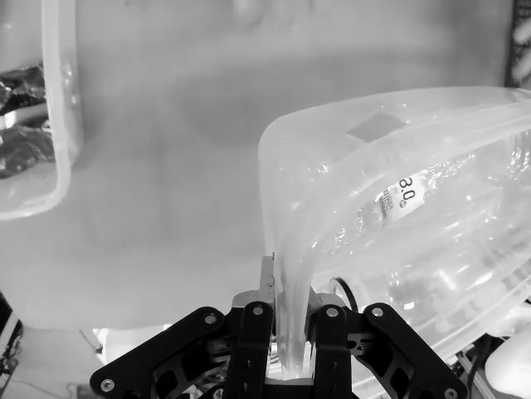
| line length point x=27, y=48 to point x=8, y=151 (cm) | 11.6 |
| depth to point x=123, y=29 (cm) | 24.1 |
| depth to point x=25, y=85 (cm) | 20.5 |
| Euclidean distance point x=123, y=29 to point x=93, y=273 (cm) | 30.8 |
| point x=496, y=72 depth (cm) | 33.2 |
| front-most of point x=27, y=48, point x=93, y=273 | point x=27, y=48 |
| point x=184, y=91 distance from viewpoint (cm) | 28.4 |
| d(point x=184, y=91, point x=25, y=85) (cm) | 16.8 |
